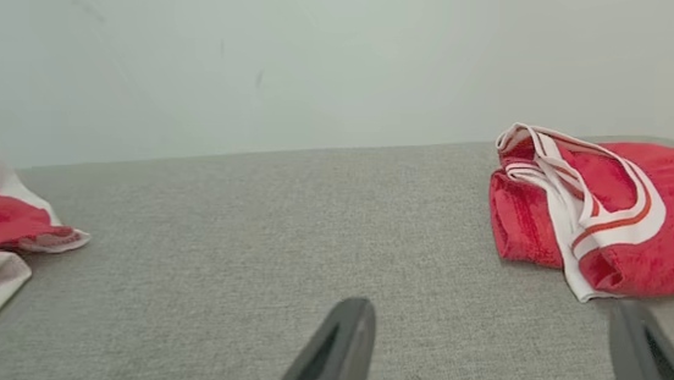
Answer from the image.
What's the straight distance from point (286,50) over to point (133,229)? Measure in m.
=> 0.397 metres
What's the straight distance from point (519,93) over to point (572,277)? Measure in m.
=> 0.495 metres
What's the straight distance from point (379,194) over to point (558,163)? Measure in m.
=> 0.120 metres
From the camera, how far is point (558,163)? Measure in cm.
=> 33.0 centimetres
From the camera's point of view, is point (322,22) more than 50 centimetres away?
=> yes
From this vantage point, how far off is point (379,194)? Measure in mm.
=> 397 millimetres
